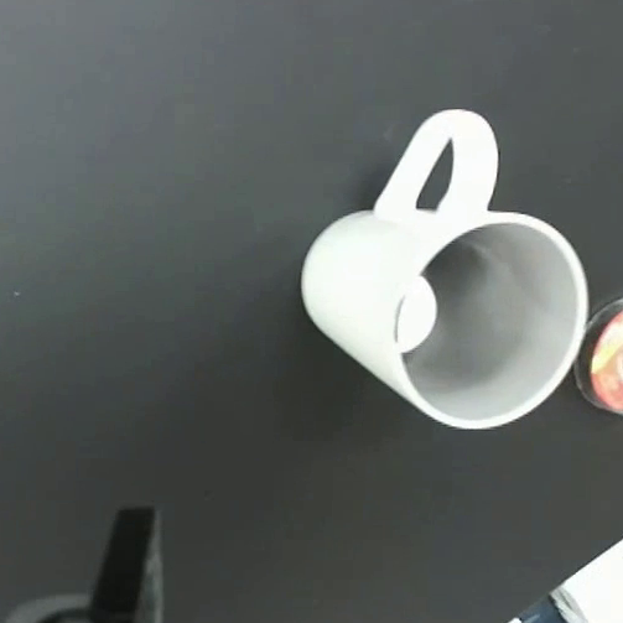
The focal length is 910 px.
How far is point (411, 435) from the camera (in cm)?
51.0
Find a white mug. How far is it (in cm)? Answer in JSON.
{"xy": [496, 333], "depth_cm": 41.3}
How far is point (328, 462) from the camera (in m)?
0.501
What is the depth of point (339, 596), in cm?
53.1
